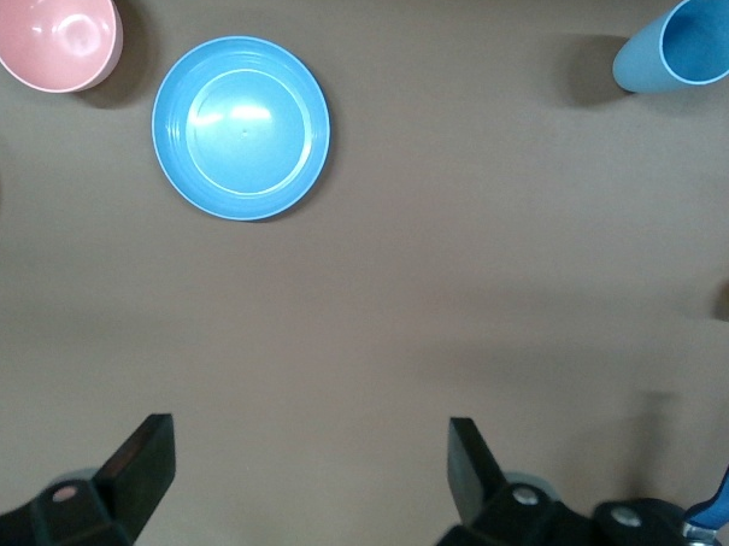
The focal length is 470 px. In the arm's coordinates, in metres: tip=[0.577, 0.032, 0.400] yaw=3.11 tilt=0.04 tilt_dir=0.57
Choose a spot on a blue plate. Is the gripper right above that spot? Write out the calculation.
Blue plate: at (240, 111)
Spot straight below the gripper: (346, 261)
Offset right in the image ≈ -0.118 m
Offset up in the image ≈ 0.173 m
Image right, in the arm's axes = (cos(yaw), sin(yaw)) = (cos(3.11), sin(3.11)) = (-1.000, 0.032)
Image up, in the arm's axes = (-sin(yaw), cos(yaw)) = (-0.032, -1.000)
Move = offset right × image right + offset up × image up = -0.118 × (-1.000, 0.032) + 0.173 × (-0.032, -1.000) = (0.112, -0.177) m
Target = tip + move = (0.577, 0.032) + (0.112, -0.177) = (0.689, -0.145) m
Length of the move = √(0.112² + (-0.177)²) = 0.209 m
Lined up (within 0.02 m)? 0.209 ≥ 0.02, so no
